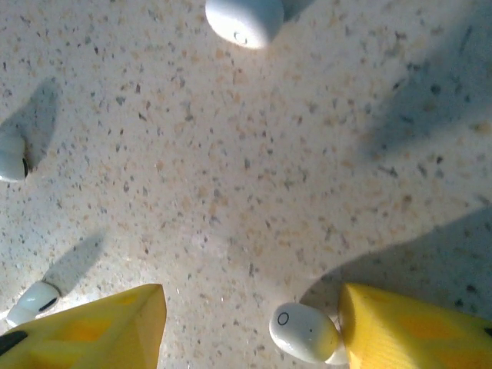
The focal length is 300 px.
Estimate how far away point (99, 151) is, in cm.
12.4
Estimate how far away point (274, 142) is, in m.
0.093
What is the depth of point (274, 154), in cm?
9.4
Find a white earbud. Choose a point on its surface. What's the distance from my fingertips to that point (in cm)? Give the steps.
Where the fingertips would meet: pixel (251, 299), depth ≈ 9.3 cm
White earbud: pixel (250, 23), depth ≈ 7.5 cm
Forward = object depth - fingertip depth = 7.5 - 9.3 = -1.8 cm
Right of the fingertips ≈ -0.1 cm
Down from the fingertips ≈ -7.6 cm
Straight-line distance = √(forward² + right² + down²) = √((-1.8)² + (-0.1)² + (-7.6)²) = 7.8 cm
